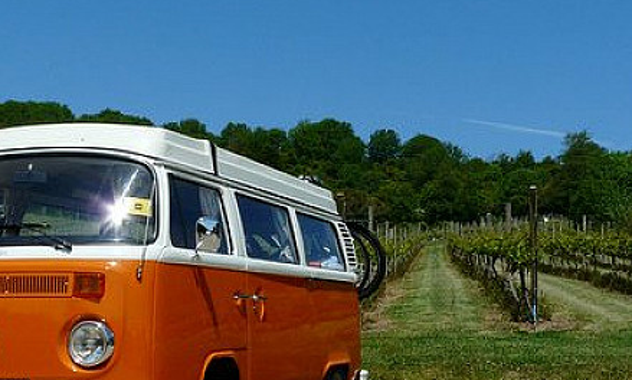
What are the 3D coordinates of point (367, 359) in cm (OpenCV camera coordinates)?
(65, 211, 1372)

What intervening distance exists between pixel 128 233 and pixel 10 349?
94cm

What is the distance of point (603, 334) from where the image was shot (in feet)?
59.4

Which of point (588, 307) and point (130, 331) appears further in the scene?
point (588, 307)

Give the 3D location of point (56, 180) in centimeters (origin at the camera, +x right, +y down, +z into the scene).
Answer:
(-162, -6, 701)

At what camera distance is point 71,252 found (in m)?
6.48

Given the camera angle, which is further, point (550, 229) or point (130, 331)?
point (550, 229)

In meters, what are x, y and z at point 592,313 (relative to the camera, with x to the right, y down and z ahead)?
(5.98, 2.66, 23.54)

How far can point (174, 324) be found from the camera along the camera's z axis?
21.9 feet

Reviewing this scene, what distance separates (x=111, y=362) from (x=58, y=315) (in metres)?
0.41

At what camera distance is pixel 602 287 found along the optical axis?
31.8 m

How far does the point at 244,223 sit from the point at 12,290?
6.84ft

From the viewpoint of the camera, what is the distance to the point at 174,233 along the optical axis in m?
6.88

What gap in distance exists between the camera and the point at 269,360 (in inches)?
326

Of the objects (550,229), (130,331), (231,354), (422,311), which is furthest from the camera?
(550,229)

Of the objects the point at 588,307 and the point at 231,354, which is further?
the point at 588,307

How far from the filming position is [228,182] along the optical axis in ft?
26.3

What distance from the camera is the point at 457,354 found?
45.2 feet

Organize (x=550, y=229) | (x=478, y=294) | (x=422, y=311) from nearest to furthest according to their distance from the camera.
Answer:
(x=422, y=311) → (x=478, y=294) → (x=550, y=229)

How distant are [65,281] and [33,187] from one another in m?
0.91

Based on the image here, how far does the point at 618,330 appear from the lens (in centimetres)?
1933

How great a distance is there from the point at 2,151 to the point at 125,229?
3.83ft

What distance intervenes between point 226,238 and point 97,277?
1533mm
